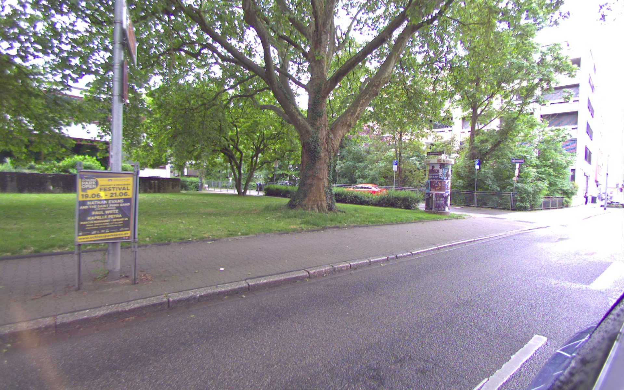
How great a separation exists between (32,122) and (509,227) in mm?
20879

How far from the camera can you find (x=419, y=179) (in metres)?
32.7

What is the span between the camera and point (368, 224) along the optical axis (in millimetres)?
11223

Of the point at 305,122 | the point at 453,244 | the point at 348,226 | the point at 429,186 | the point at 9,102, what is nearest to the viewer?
the point at 453,244

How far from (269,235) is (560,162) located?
100ft

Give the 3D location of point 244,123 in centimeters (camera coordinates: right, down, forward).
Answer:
(-520, -544, 2668)

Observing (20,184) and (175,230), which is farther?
(20,184)

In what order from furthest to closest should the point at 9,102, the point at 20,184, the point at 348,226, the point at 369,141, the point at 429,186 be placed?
1. the point at 369,141
2. the point at 20,184
3. the point at 429,186
4. the point at 9,102
5. the point at 348,226

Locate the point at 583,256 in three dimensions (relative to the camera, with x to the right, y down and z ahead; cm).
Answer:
(664, 150, 776)

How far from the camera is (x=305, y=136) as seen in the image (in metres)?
11.9

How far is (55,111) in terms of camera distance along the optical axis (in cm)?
1158

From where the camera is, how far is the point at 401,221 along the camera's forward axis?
12542 mm

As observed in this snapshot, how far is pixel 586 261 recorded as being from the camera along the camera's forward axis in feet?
23.3

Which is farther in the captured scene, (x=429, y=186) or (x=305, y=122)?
(x=429, y=186)

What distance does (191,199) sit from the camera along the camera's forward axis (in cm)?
1796

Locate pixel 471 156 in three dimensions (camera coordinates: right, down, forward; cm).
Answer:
(1298, -267, 2567)

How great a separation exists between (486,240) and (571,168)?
3201 centimetres

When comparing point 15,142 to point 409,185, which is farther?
point 409,185

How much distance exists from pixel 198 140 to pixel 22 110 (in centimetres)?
776

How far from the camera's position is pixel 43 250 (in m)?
5.76

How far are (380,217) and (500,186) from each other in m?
16.1

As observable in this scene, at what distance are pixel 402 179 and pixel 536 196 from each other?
11924 mm

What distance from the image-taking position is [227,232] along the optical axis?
8211 millimetres
